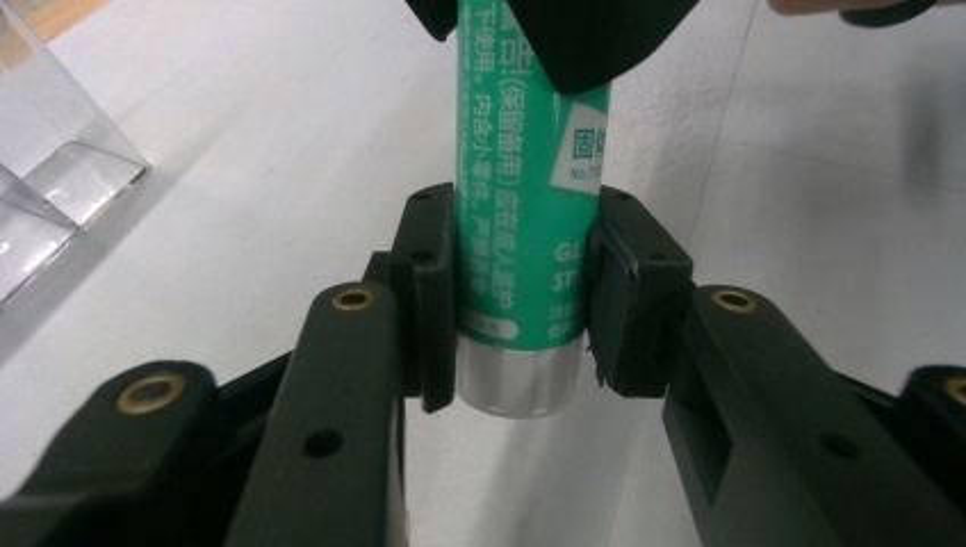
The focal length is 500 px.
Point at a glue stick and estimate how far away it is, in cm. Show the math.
Position in the image: (525, 215)
Opposite edges: (456, 207), (595, 209)
Size in the image = √((595 - 456)² + (209 - 207)²) = 139 px
True size ≈ 2.7 cm
Depth = focal length × true size / size in the image = 500 × 2.7 / 139 = 9.7 cm
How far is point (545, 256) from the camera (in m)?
0.093
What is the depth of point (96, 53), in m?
0.290
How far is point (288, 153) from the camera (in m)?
0.226
